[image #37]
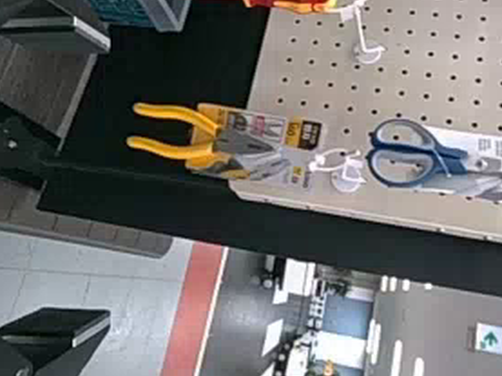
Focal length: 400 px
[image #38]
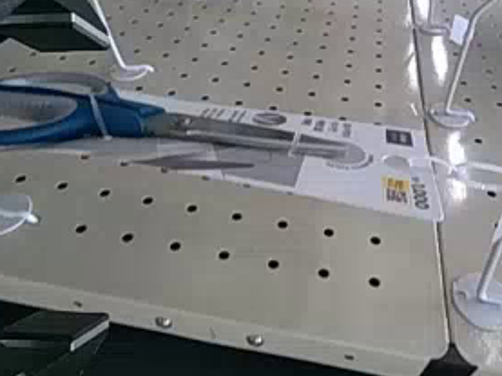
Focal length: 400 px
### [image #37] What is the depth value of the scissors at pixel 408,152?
13.6 inches.

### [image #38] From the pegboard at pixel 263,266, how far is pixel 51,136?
4.9 inches.

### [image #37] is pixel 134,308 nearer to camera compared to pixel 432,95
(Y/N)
N.

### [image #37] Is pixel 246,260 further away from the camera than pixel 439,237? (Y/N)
Y.

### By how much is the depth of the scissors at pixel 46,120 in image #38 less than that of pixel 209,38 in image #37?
16.1 inches.

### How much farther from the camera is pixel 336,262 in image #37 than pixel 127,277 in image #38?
9.4 inches.

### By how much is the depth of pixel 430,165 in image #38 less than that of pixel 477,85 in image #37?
11.0 inches.

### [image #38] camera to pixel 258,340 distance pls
8.3 inches.

